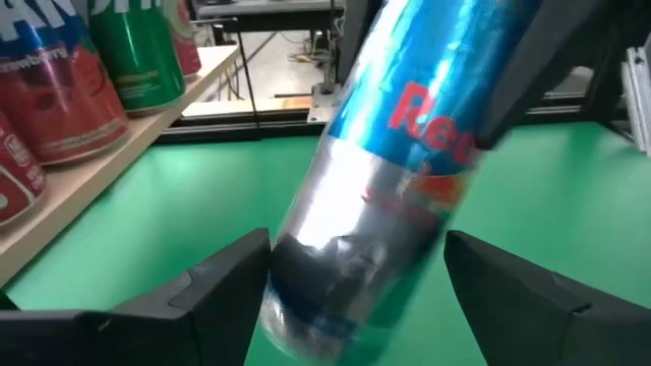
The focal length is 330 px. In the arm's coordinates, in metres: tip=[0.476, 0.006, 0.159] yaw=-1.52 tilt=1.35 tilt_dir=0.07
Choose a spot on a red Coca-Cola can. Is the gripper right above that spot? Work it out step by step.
Red Coca-Cola can: pixel (21, 172)
Where the gripper would land: (358, 243)
Gap right in the image ≈ -0.153 m
Gap up in the image ≈ 0.048 m
Image right, in the arm's axes = (cos(yaw), sin(yaw)) = (cos(-1.52), sin(-1.52)) = (0.051, -0.999)
Image up, in the arm's axes = (-sin(yaw), cos(yaw)) = (0.999, 0.051)
Move = gap right * image right + gap up * image up = -0.153 * (0.051, -0.999) + 0.048 * (0.999, 0.051) = (0.040, 0.155) m
New position = tip + move = (0.476, 0.006) + (0.040, 0.155) = (0.516, 0.161) m
Distance to move = sqrt(0.040^2 + 0.155^2) = 0.160 m
Lined up (within 0.02 m)? 0.160 >= 0.02, so no
